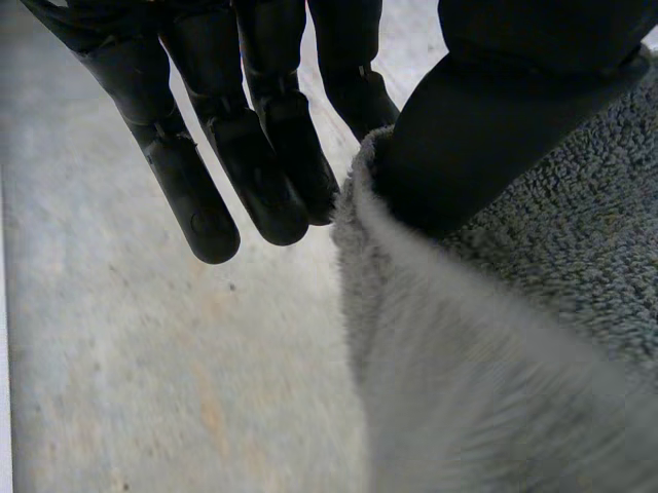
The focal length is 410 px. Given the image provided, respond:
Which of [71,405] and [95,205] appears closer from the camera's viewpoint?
[71,405]

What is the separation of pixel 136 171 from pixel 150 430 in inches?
15.91

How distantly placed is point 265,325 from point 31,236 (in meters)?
0.394

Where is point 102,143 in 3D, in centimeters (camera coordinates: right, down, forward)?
(-39.0, -18.3, 68.6)

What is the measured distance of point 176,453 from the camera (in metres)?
0.450

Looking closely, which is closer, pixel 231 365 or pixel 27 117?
pixel 231 365

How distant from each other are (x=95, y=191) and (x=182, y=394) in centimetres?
36.8

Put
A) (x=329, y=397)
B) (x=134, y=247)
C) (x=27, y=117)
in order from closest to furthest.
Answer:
(x=329, y=397) < (x=134, y=247) < (x=27, y=117)

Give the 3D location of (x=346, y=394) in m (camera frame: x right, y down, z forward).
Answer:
(0.020, 0.170, 0.471)

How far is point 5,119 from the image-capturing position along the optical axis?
2.372 feet

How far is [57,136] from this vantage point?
698 mm

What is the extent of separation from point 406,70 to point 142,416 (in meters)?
0.741

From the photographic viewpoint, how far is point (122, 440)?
0.459 meters

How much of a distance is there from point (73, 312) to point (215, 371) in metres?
0.220

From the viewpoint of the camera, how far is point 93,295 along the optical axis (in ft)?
1.800

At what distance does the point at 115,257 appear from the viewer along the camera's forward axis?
0.576 metres

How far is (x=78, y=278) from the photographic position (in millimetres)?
562

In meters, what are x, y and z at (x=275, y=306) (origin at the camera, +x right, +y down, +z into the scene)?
(-0.072, 0.074, 0.527)

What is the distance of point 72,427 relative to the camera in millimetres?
468

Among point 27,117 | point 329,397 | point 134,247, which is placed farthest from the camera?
point 27,117

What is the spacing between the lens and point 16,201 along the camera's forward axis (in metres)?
0.633

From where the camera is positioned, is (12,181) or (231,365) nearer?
(231,365)

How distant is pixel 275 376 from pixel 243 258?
0.558ft
